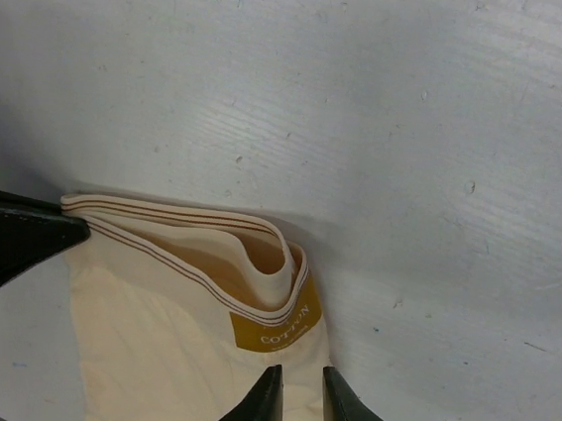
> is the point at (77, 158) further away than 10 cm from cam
Yes
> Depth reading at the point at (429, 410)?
17.4 cm
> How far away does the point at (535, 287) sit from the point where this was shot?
13.4 cm
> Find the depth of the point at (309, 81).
13.3 cm
